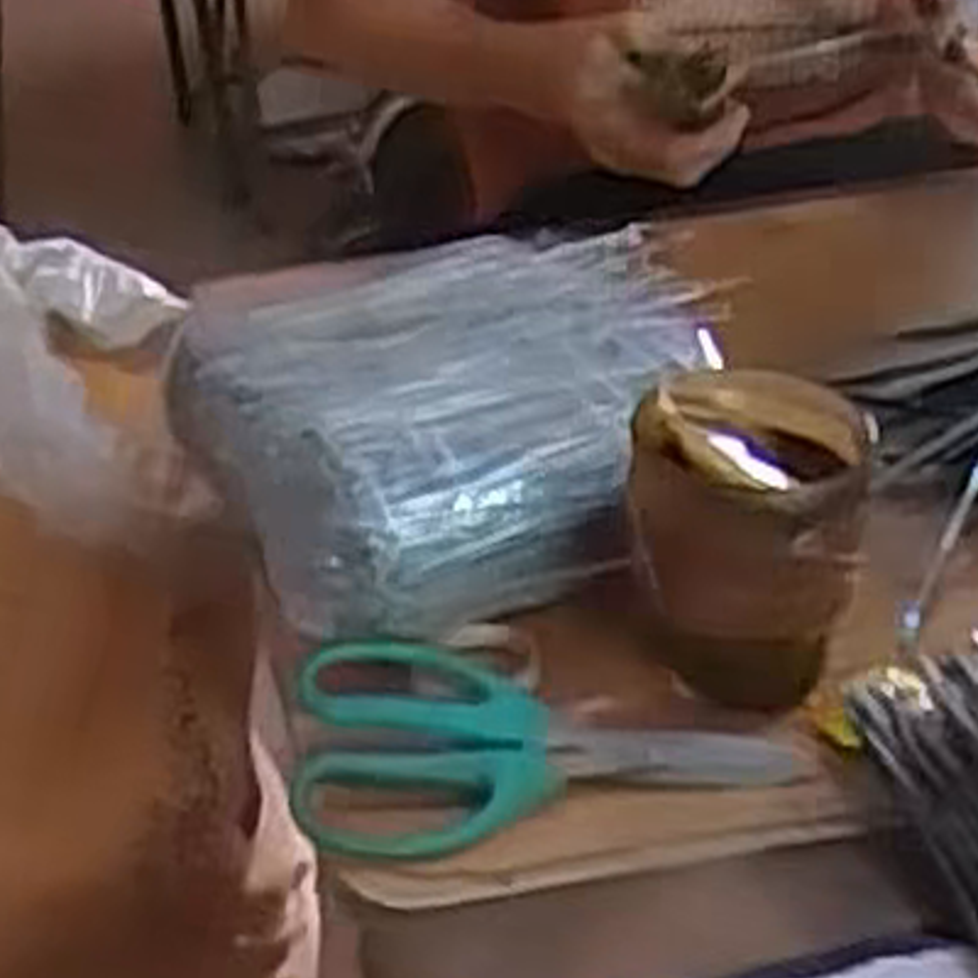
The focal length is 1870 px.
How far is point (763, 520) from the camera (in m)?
0.67
